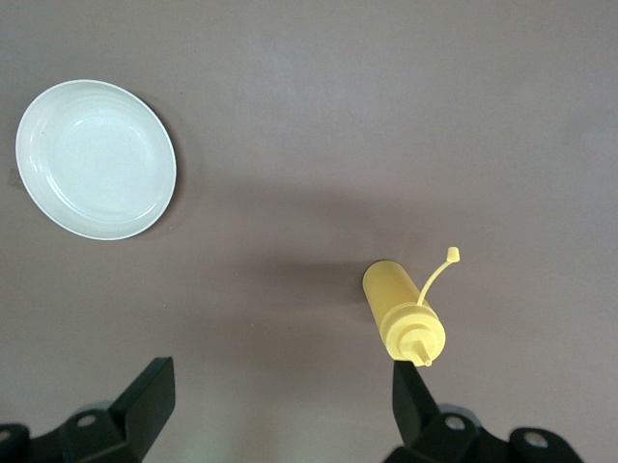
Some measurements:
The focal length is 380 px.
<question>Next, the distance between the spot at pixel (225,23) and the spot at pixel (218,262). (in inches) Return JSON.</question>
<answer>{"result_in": 12.1}</answer>
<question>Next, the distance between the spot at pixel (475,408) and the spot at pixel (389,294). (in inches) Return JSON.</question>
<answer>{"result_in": 12.6}</answer>
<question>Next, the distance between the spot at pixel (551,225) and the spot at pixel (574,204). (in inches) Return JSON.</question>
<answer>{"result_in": 1.5}</answer>
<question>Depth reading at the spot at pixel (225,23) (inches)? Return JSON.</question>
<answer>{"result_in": 17.7}</answer>
